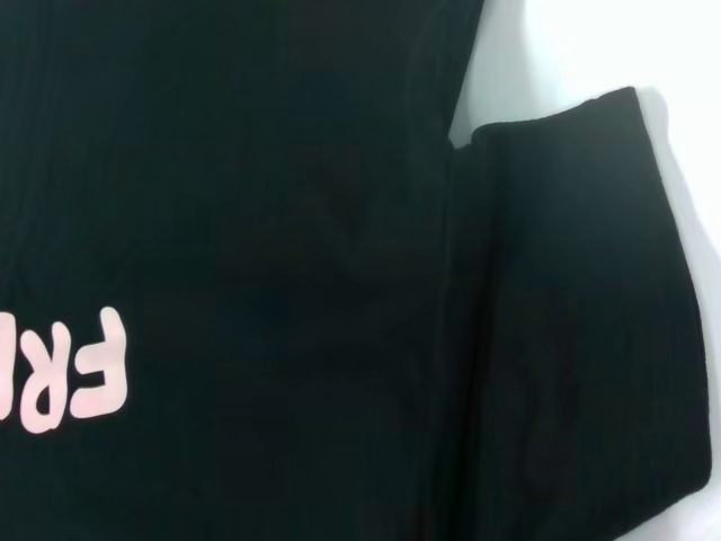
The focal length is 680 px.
Q1. For this image, determine the depth of pixel <205, 406>. A rough figure will do. Reply in plain English.
A1. Seen from the camera, pixel <205, 406> lies at a depth of 27 cm.

Q2. For this image, determine the depth of pixel <157, 20>. A rough figure will do. Reply in plain English.
A2. Seen from the camera, pixel <157, 20> lies at a depth of 35 cm.

Q3. For this image, determine the depth of the sleeve @ <575, 283>. A rough figure will do. Reply in plain English.
A3. Seen from the camera, the sleeve @ <575, 283> lies at a depth of 21 cm.

Q4. For this image, determine the depth of pixel <214, 476>. A rough figure will do. Reply in plain English.
A4. Seen from the camera, pixel <214, 476> lies at a depth of 26 cm.

Q5. For this image, determine the depth of pixel <532, 143>. A rough figure will do. Reply in plain English.
A5. Seen from the camera, pixel <532, 143> lies at a depth of 23 cm.

